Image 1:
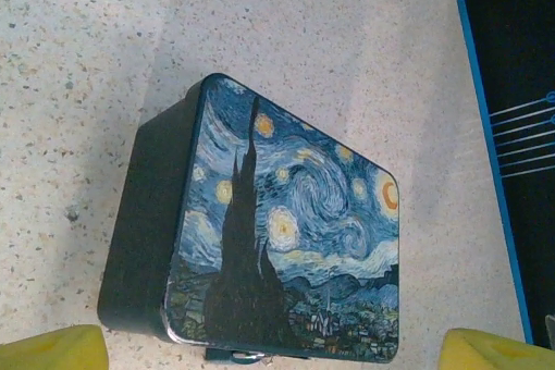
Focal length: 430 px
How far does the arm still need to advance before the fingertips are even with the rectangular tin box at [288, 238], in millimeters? 119
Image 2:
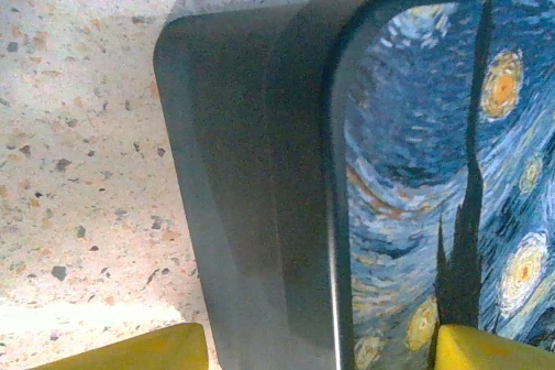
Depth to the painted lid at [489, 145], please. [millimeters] 78
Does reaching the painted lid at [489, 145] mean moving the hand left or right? right
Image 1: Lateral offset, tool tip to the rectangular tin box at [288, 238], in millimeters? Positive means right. 8
